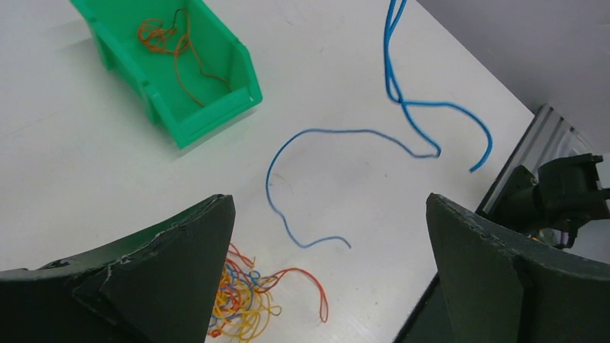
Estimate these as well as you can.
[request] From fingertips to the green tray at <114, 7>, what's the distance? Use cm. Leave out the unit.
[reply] 37.2
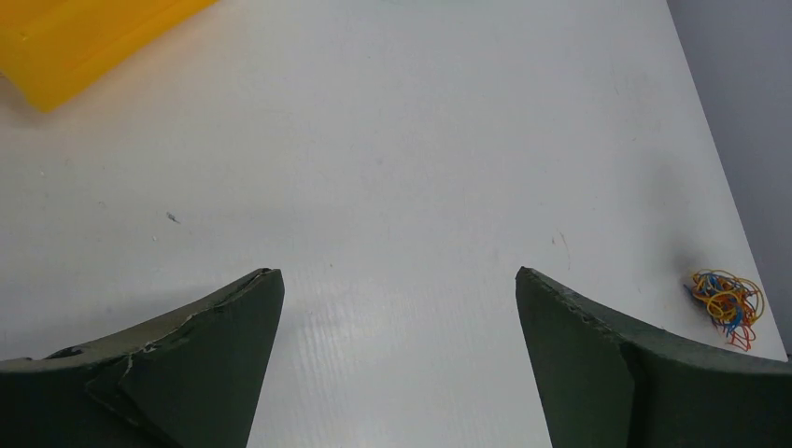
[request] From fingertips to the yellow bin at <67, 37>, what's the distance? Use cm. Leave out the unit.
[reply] 16.2
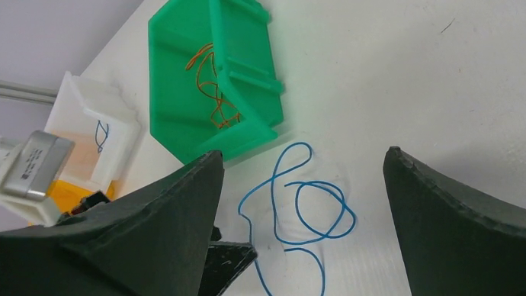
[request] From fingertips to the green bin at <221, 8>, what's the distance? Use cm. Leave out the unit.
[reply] 20.9
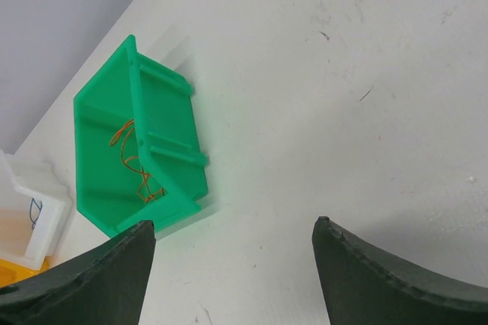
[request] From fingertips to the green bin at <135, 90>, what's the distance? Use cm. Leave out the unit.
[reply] 20.2
